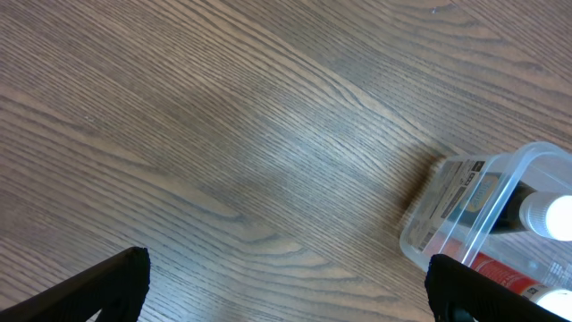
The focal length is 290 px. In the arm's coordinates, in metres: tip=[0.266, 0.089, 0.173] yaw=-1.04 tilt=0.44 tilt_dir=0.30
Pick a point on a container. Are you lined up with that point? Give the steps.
Container: pixel (475, 180)
Going straight down, the gripper lands at: (264, 191)
Offset right in the image: about 0.161 m
Offset up in the image: about 0.017 m
Image right, in the arm's axes = (cos(yaw), sin(yaw)) = (cos(-1.04), sin(-1.04)) = (0.506, -0.862)
Image up, in the arm's axes = (-sin(yaw), cos(yaw)) = (0.862, 0.506)
Move = offset right * image right + offset up * image up = 0.161 * (0.506, -0.862) + 0.017 * (0.862, 0.506) = (0.096, -0.130) m
Goal = tip + move = (0.266, 0.089) + (0.096, -0.130) = (0.362, -0.041) m
Distance to move = sqrt(0.096^2 + (-0.130)^2) = 0.162 m
Lined up (within 0.02 m)? 0.162 >= 0.02, so no
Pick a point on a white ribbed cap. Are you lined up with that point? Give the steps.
White ribbed cap: pixel (547, 206)
Going straight down, the gripper lands at: (264, 191)
Offset right in the image: about 0.172 m
Offset up in the image: about 0.005 m (measured parallel to the ground, though from here the point appears below the landing spot)
Image right, in the arm's axes = (cos(yaw), sin(yaw)) = (cos(-1.04), sin(-1.04)) = (0.506, -0.862)
Image up, in the arm's axes = (-sin(yaw), cos(yaw)) = (0.862, 0.506)
Move = offset right * image right + offset up * image up = 0.172 * (0.506, -0.862) + 0.005 * (0.862, 0.506) = (0.091, -0.146) m
Goal = tip + move = (0.266, 0.089) + (0.091, -0.146) = (0.357, -0.057) m
Distance to move = sqrt(0.091^2 + (-0.146)^2) = 0.172 m
Lined up (within 0.02 m)? 0.172 >= 0.02, so no
